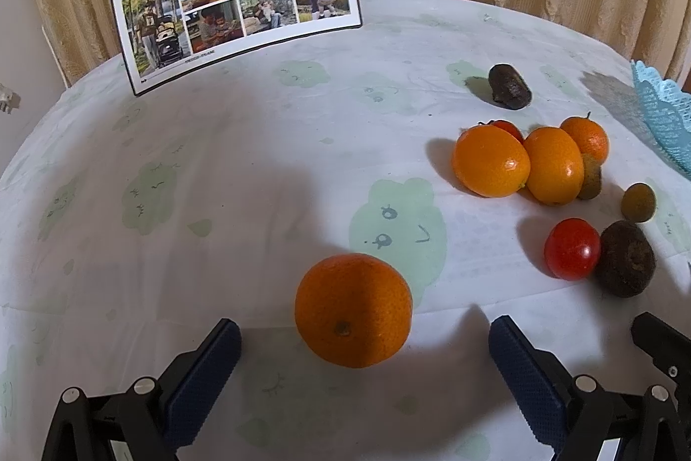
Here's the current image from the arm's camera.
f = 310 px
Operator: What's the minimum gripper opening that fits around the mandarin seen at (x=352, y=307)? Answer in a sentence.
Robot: The real-world width of the mandarin seen at (x=352, y=307) is close to 37 millimeters.
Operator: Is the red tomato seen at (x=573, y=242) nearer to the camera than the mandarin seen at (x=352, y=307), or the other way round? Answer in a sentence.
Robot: Comparing the mandarin seen at (x=352, y=307) with the red tomato seen at (x=573, y=242), the nearer to the camera is the mandarin.
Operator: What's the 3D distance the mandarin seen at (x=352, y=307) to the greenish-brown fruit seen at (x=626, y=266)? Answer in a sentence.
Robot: The real-world distance between the mandarin seen at (x=352, y=307) and the greenish-brown fruit seen at (x=626, y=266) is approximately 131 millimeters.
